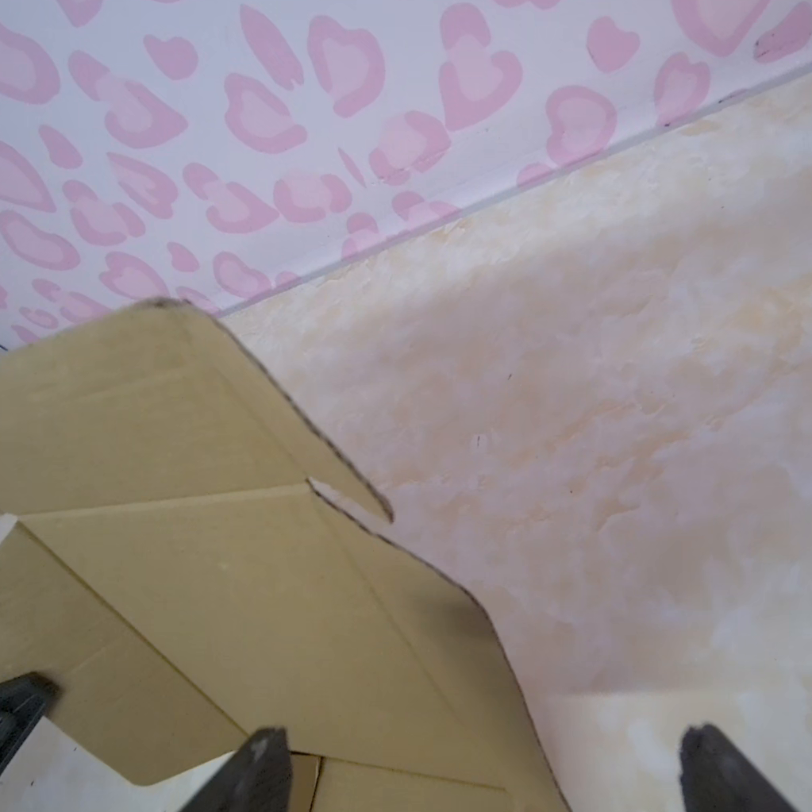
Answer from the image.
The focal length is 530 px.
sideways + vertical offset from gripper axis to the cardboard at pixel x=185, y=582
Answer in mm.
93 left, 24 down

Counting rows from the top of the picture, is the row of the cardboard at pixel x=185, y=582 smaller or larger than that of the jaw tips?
smaller

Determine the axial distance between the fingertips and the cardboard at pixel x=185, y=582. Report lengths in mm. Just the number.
75

